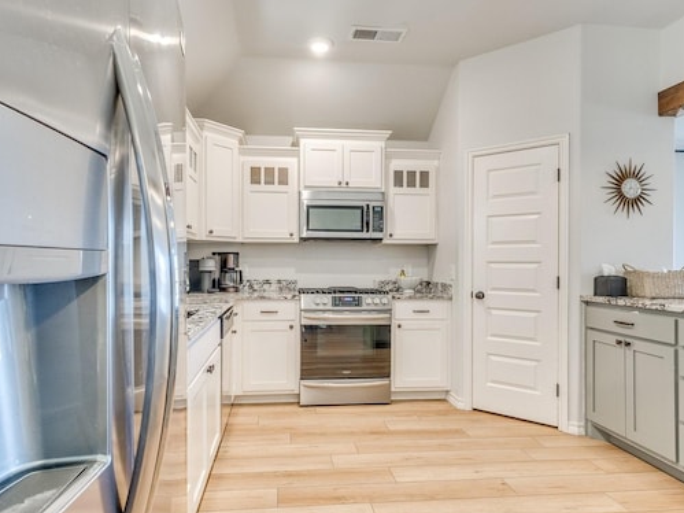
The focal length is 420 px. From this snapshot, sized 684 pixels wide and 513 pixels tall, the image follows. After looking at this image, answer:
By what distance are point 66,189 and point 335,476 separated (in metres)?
2.27

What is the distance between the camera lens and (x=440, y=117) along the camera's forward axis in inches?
157

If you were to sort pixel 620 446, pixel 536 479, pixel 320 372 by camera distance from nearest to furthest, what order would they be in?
pixel 536 479 < pixel 620 446 < pixel 320 372

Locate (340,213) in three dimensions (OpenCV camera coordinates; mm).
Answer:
(-18, -388, 3816)

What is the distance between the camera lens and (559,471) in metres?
2.43

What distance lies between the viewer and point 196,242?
3932 millimetres

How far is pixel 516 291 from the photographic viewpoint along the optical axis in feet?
10.6

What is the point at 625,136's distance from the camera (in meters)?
3.07

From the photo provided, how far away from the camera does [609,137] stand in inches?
120

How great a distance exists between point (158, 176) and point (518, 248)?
10.1 feet

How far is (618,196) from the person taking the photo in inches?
120

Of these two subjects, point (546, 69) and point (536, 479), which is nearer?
point (536, 479)

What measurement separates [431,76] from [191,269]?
9.20ft

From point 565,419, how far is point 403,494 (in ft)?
4.99

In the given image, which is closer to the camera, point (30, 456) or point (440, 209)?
point (30, 456)

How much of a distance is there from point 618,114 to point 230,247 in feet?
11.0

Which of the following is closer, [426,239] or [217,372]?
[217,372]

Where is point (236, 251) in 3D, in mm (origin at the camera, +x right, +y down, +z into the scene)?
(-1041, -45, 4098)

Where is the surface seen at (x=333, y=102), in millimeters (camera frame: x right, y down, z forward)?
(-83, -1439, 3955)

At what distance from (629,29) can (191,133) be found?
10.7 feet

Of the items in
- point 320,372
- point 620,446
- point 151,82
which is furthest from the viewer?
point 320,372

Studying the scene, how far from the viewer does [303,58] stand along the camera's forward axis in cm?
356

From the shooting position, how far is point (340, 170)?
384 cm
